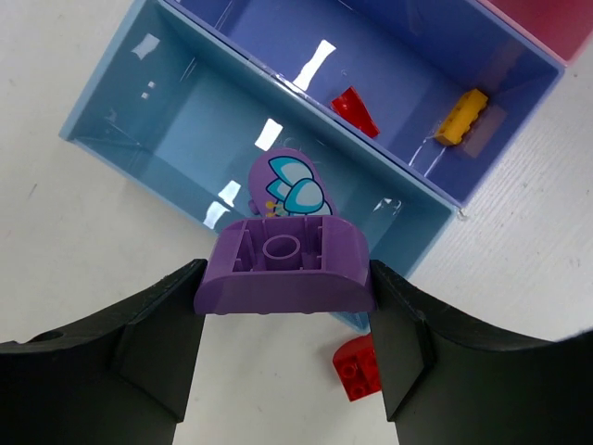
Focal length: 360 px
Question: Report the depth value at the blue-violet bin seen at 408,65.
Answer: roughly 0.218 m

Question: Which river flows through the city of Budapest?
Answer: The Danube flows through Budapest.

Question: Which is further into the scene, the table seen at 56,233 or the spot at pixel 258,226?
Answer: the table seen at 56,233

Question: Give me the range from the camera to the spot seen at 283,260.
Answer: roughly 0.120 m

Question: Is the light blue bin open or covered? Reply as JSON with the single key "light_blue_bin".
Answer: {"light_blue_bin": "open"}

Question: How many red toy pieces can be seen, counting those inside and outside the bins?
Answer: Two red pieces

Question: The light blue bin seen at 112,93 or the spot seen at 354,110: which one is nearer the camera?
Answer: the light blue bin

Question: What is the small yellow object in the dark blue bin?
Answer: It is a yellow toy building brick.

